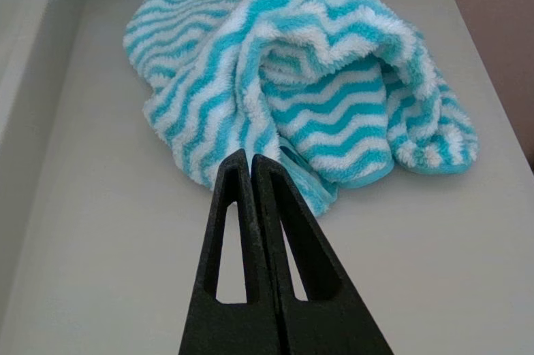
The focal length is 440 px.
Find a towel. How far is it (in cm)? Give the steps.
Pixel: (291, 74)
Edge pixels: (151, 125), (424, 42)
Size in pixels = √((424 - 151)² + (125 - 42)²) = 285 px
Physical size ≈ 18.1 cm
Distance = focal length × physical size / size in pixels = 440 × 18.1 / 285 = 27.9 cm
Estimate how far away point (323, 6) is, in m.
0.252
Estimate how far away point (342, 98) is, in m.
0.296
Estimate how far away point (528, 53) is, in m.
0.530
